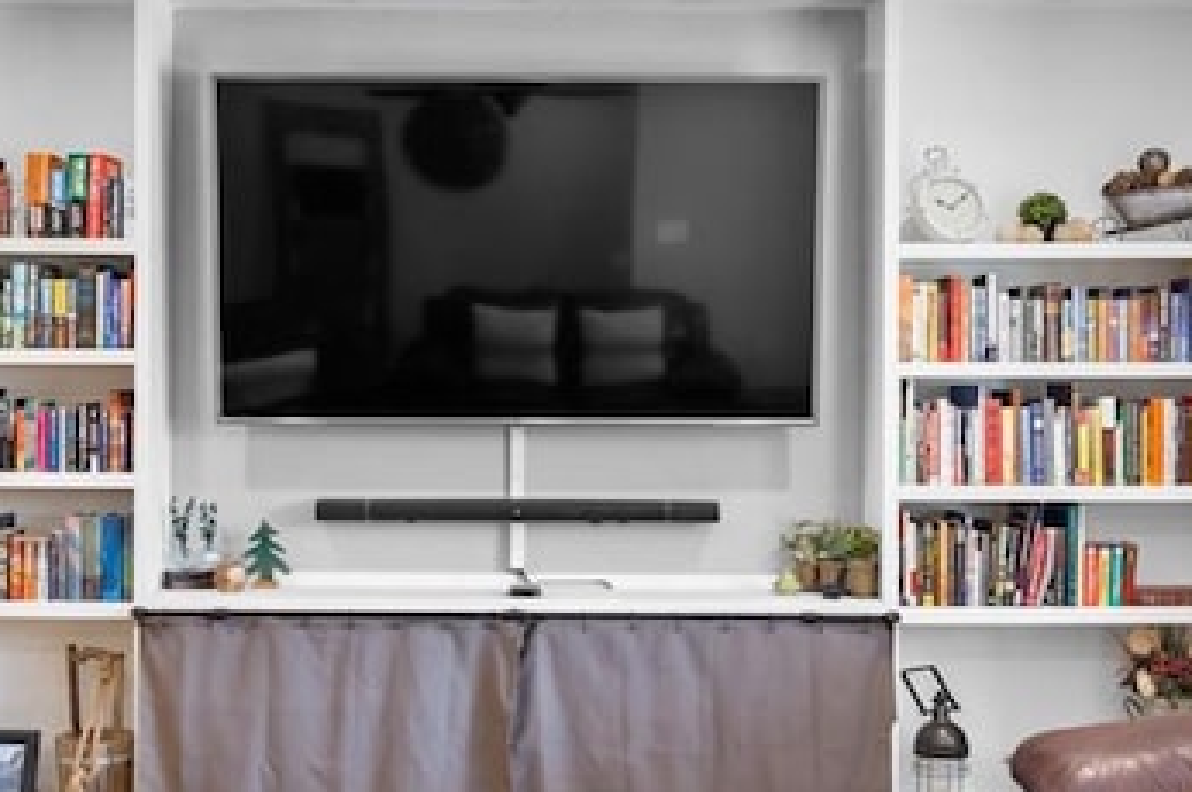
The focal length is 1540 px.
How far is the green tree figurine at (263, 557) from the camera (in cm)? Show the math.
Opposite edges: (262, 519), (271, 587)
True size ≈ 19.7 cm
Size in pixels = √((271 - 262)² + (587 - 519)²) = 69 px
Distance = focal length · true size / size in pixels = 1540 · 19.7 / 69 = 439.7 cm
